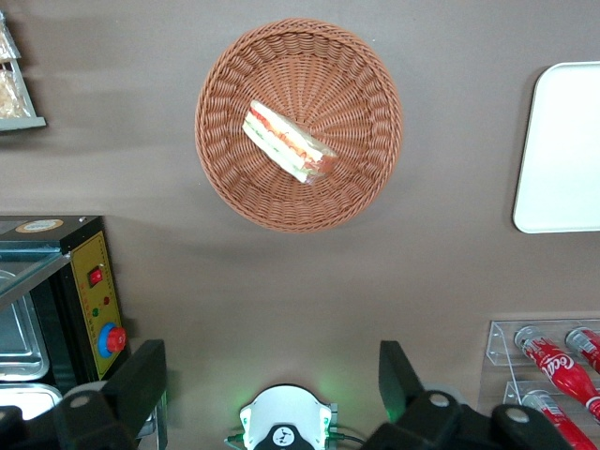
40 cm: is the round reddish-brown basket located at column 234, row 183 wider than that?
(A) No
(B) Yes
A
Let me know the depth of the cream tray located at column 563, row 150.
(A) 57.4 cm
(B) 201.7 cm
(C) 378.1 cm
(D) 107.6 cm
A
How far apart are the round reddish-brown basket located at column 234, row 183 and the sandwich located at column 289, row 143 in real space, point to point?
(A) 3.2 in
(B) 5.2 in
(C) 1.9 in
B
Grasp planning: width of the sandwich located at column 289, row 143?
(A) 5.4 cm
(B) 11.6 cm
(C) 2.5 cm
A
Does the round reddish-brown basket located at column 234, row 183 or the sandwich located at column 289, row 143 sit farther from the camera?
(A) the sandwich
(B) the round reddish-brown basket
B
